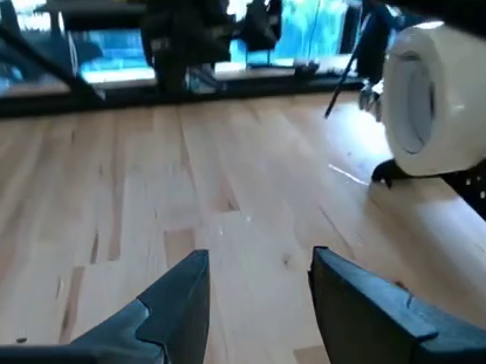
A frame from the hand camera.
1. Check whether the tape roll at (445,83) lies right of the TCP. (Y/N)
Y
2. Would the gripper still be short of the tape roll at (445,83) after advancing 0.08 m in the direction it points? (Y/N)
Y
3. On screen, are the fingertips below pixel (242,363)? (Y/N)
N
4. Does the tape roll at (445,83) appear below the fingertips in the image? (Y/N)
N
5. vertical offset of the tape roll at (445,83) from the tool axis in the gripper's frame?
up by 0.040 m
